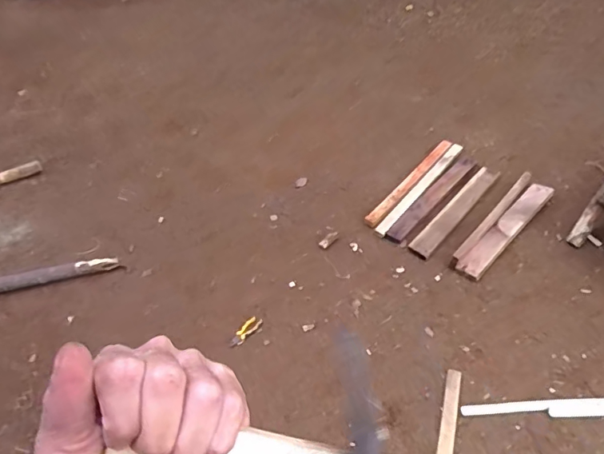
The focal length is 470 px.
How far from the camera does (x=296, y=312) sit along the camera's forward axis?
1853 millimetres

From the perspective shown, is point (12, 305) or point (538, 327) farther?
point (12, 305)

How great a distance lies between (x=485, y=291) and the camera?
188.9 centimetres

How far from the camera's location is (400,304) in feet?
6.213

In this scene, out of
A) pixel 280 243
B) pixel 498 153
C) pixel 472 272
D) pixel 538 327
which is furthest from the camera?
pixel 498 153

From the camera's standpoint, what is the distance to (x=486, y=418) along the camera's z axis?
1.543m

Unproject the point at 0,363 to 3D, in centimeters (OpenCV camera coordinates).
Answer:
(-120.9, 54.6, 187.6)

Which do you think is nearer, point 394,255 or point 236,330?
point 236,330

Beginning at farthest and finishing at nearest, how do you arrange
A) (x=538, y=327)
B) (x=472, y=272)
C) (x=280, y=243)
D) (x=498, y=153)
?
1. (x=498, y=153)
2. (x=280, y=243)
3. (x=472, y=272)
4. (x=538, y=327)

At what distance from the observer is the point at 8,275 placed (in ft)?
6.839

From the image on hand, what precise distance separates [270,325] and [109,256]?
85.3 cm

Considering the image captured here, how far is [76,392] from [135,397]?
24 millimetres

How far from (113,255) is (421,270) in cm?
136.8

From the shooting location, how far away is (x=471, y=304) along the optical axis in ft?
6.051

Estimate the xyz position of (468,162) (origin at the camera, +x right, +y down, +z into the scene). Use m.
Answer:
(0.852, -0.329, 2.392)

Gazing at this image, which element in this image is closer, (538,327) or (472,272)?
(538,327)

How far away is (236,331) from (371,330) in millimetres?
525

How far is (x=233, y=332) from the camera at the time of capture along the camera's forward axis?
1.835 meters

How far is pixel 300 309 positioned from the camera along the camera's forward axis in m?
1.855

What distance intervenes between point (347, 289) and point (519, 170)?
1.143 metres

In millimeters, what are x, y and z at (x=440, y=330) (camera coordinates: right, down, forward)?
(526, 393, 1776)

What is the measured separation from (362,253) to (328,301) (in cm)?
30.4

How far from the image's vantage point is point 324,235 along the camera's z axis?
7.012 feet
